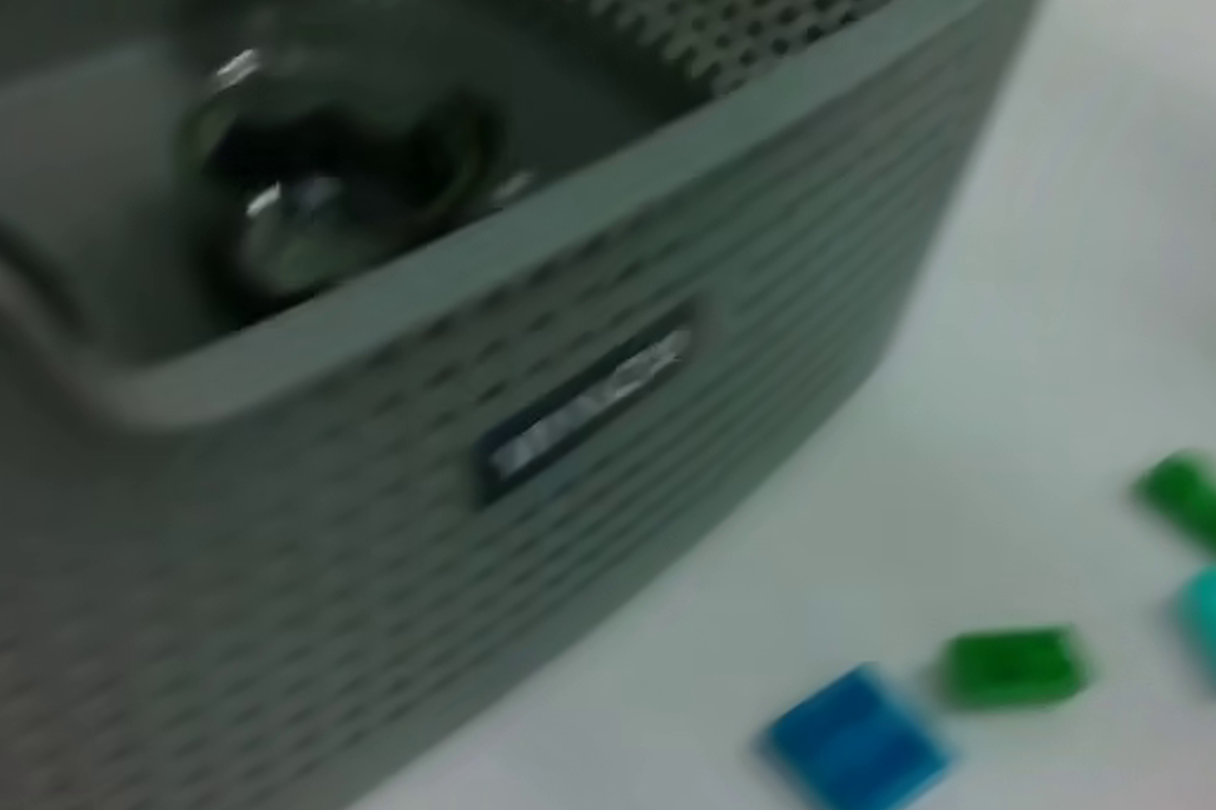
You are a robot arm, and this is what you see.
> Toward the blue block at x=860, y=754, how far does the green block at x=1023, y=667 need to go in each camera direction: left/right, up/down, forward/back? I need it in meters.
0.043 meters left, then 0.018 meters down, then 0.021 meters back
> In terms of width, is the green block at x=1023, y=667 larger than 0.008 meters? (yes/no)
yes
